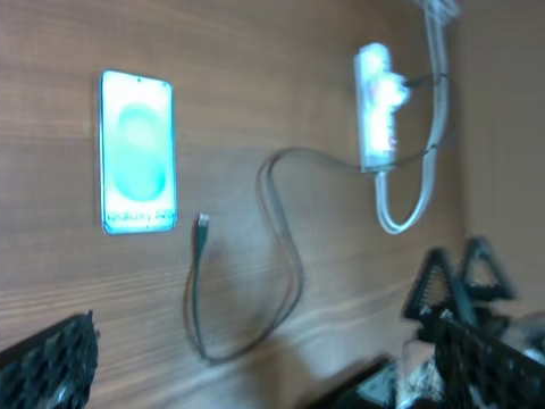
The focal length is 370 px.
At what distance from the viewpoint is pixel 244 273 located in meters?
0.44

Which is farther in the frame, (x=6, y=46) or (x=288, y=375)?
(x=288, y=375)

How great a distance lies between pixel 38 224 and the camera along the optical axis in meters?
0.30

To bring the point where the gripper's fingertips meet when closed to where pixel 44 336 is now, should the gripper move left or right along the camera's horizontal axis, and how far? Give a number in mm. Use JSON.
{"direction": "left", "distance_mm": 47}

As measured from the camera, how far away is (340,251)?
21.99 inches

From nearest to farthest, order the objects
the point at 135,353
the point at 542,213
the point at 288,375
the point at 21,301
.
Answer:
the point at 21,301
the point at 135,353
the point at 288,375
the point at 542,213

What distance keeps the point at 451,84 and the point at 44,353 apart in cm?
97.9

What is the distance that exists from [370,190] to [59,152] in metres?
0.47

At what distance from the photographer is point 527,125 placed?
0.78 m

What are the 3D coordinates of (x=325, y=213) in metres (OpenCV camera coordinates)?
(0.078, 0.013, 0.541)

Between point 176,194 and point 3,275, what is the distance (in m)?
0.16

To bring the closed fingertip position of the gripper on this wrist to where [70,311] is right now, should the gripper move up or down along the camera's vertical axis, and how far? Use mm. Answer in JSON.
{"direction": "down", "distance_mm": 58}

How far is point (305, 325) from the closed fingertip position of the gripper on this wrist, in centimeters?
43.1

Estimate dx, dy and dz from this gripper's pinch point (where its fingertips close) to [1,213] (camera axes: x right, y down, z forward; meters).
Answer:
(-0.212, -0.027, 0.191)

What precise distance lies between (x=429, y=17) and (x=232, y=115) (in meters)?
0.63

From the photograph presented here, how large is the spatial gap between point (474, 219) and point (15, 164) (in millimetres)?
906

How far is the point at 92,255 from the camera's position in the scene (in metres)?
0.33

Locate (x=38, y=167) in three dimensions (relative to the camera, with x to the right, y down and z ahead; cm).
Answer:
(-19.5, -3.1, 30.4)

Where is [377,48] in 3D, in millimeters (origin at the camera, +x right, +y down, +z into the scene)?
(175, -260, 610)

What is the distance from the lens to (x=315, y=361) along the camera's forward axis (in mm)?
512

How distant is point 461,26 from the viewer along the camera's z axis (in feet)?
2.90

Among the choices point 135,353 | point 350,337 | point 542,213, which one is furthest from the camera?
point 542,213

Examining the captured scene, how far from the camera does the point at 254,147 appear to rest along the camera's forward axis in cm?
46.1

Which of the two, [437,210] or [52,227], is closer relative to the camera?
[52,227]

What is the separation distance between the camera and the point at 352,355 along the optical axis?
1.858 ft

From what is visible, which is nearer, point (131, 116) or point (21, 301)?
point (21, 301)

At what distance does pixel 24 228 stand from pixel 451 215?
80.9 cm
